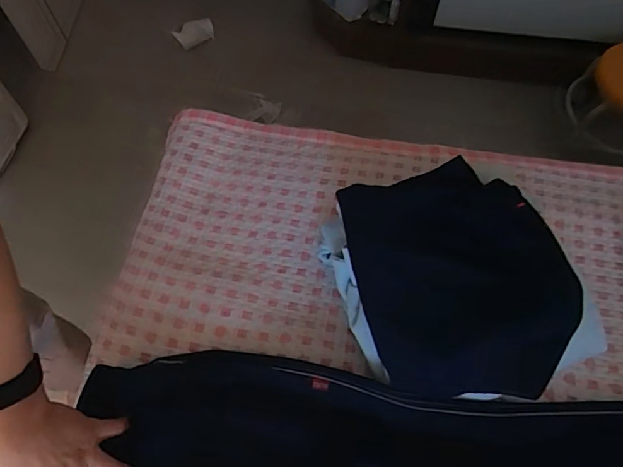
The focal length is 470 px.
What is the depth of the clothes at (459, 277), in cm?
52.0
